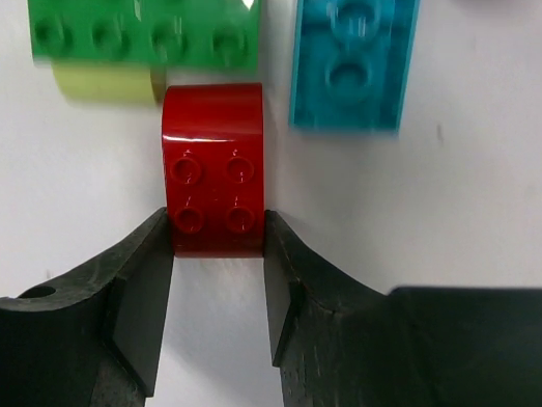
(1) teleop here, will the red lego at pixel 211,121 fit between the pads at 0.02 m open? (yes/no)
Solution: No
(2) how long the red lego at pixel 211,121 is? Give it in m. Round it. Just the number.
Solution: 0.06
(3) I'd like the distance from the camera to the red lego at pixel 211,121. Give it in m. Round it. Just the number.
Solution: 0.12
